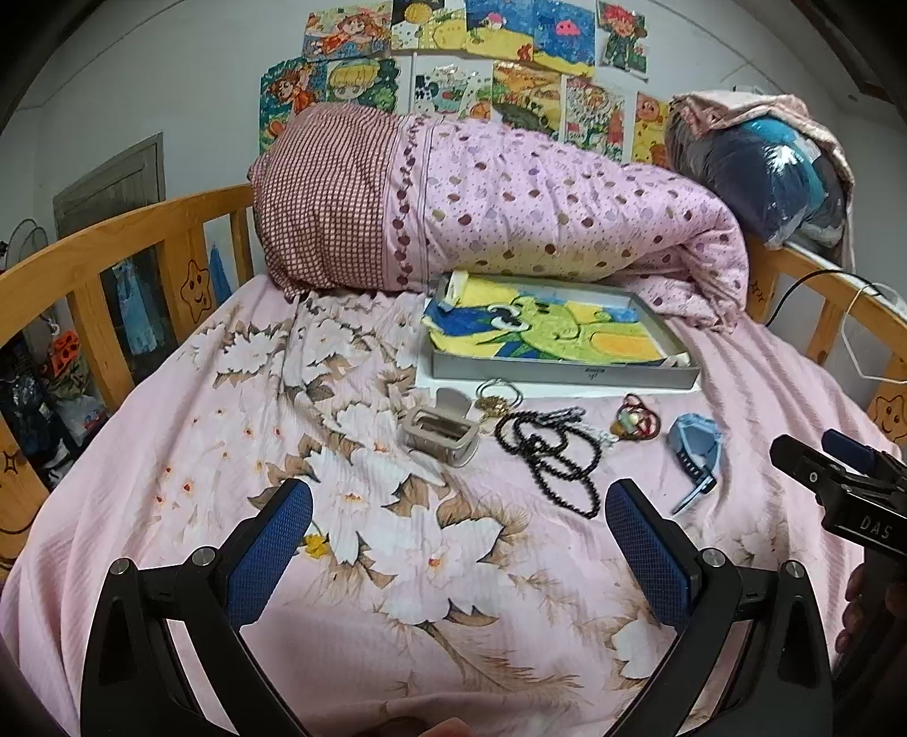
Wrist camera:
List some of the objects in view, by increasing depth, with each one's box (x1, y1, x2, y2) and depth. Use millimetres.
1. blue wristwatch: [668, 413, 723, 514], 284 mm
2. black bead necklace: [494, 407, 603, 519], 287 mm
3. gray cardboard box: [431, 276, 700, 389], 372 mm
4. pink rolled quilt: [250, 105, 748, 327], 465 mm
5. yellow blue painting: [422, 274, 664, 366], 503 mm
6. colorful wall drawing: [413, 65, 491, 120], 871 mm
7. colorful wall drawing: [492, 61, 561, 140], 898 mm
8. colorful wall drawing: [565, 77, 625, 163], 939 mm
9. colorful wall drawing: [631, 92, 669, 168], 1012 mm

